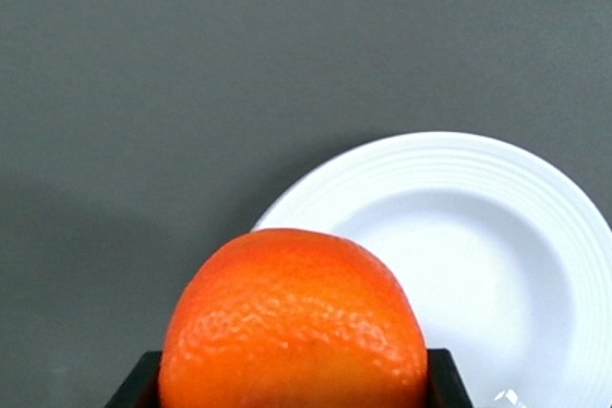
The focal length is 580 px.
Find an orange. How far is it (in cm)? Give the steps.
Pixel: (293, 375)
Endpoints: (159, 373), (426, 373)
Size in pixels = 426 − 159 = 267 px
Actual size ≈ 6.3 cm
Depth = focal length × actual size / size in pixels = 580 × 6.3 / 267 = 13.7 cm
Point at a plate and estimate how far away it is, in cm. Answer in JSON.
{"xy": [506, 260], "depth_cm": 31.8}
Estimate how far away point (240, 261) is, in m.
0.142
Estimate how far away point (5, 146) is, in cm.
30.1
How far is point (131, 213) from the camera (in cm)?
31.2
